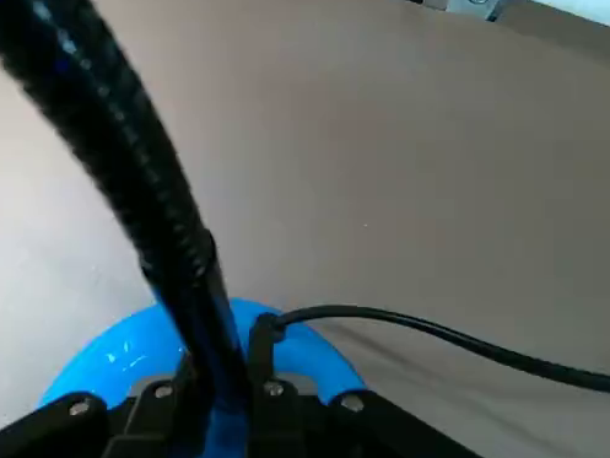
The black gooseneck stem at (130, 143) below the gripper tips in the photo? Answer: No.
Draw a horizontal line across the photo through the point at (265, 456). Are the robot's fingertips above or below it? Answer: The robot's fingertips appear above the point at (265, 456) in the photo.
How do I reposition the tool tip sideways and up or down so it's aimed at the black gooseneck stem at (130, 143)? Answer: Go 6 millimeters left and 70 millimeters up.
